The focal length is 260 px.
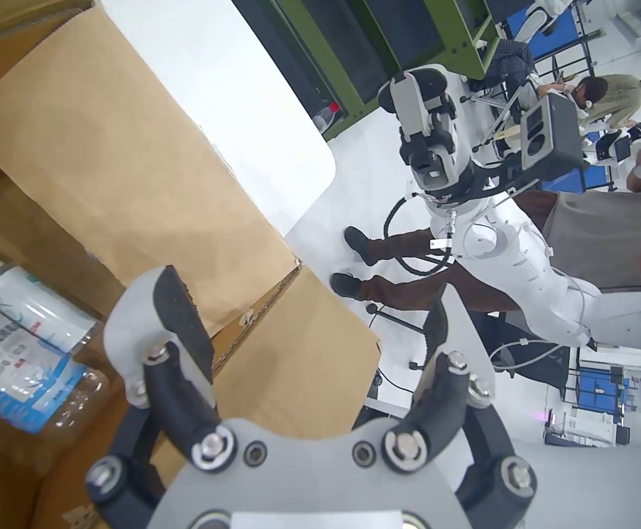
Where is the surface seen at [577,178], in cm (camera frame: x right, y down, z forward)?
(244.1, -82.0, 235.5)

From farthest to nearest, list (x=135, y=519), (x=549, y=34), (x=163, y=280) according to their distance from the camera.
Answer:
(x=549, y=34), (x=163, y=280), (x=135, y=519)

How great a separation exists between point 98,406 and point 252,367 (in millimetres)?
164

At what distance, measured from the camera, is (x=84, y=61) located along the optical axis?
0.14 m

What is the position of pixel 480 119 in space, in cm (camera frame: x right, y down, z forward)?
(177.5, -160.5, 283.5)

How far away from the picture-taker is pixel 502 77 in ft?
7.84

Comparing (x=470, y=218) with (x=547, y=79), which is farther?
(x=547, y=79)

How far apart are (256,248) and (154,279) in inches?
4.96

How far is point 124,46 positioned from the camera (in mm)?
154

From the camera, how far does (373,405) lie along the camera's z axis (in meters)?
0.67

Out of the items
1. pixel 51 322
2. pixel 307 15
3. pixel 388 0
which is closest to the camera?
pixel 51 322

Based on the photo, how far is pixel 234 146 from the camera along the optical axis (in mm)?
372

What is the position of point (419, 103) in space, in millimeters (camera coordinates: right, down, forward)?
(85, -137, 220)

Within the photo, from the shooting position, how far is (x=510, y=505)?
0.05 metres

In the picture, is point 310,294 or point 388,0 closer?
point 310,294

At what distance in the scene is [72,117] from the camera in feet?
0.50

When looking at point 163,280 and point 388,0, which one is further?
point 388,0

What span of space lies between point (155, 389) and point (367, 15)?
48.18 inches

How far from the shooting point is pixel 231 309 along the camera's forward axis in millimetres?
213

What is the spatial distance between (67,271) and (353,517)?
32.4 cm

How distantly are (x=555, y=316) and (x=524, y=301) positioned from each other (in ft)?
0.19

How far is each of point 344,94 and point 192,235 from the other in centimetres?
80.6

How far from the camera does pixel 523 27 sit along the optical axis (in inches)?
87.66
